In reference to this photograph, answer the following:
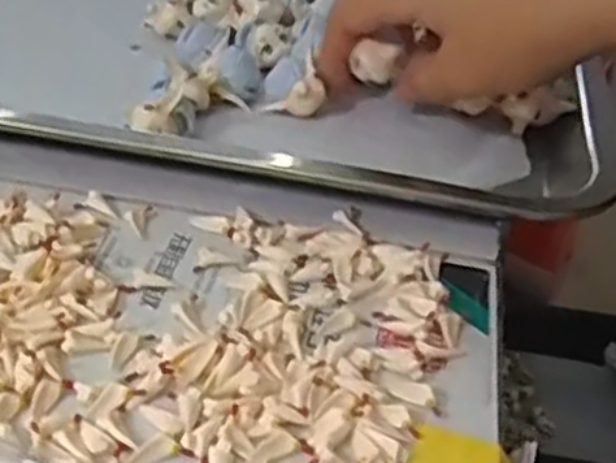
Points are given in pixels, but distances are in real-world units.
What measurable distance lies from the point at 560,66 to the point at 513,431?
2.955 feet

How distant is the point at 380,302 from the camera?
306mm

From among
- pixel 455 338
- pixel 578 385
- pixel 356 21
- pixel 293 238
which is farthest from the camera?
pixel 578 385

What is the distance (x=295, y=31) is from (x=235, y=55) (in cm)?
4.9

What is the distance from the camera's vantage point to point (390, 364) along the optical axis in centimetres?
28.2

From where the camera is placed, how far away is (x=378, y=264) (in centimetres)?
32.3

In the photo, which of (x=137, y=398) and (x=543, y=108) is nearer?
(x=137, y=398)

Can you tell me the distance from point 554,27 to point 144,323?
16.7 cm

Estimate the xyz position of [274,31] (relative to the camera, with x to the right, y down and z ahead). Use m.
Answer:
(-0.016, -0.093, 0.426)

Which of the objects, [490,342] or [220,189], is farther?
[220,189]

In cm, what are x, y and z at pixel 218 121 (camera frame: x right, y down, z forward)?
(-3.9, -4.8, 39.4)

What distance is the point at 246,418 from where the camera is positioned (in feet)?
0.82

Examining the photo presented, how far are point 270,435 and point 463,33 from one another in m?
0.16

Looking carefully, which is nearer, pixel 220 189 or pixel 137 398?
pixel 137 398

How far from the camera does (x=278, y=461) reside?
244 millimetres

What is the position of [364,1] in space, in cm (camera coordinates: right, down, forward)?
(2.2, -9.0, 36.6)

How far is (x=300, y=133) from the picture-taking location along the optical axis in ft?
1.32

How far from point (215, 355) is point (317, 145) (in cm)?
15.8

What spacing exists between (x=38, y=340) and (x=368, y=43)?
0.19 m

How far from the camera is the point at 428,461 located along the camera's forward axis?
0.25 metres

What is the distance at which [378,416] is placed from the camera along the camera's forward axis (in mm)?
259

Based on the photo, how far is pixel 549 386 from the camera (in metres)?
1.23

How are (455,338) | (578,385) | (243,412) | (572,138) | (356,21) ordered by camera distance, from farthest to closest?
(578,385) > (572,138) > (356,21) > (455,338) > (243,412)
